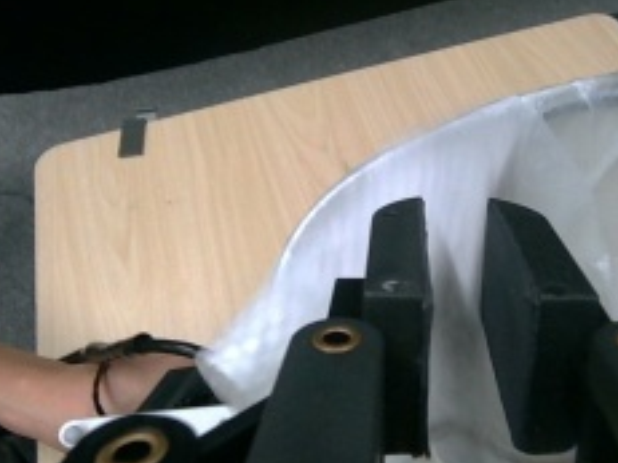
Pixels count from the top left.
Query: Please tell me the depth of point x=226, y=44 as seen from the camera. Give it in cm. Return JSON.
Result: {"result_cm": 130.0}
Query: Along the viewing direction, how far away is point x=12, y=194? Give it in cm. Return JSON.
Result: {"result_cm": 138.1}
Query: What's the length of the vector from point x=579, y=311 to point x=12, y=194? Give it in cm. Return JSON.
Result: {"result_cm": 147.9}
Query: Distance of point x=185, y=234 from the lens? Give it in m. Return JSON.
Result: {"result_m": 0.493}
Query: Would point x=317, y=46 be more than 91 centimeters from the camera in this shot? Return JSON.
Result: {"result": true}
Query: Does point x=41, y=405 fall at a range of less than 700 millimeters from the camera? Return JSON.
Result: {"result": true}
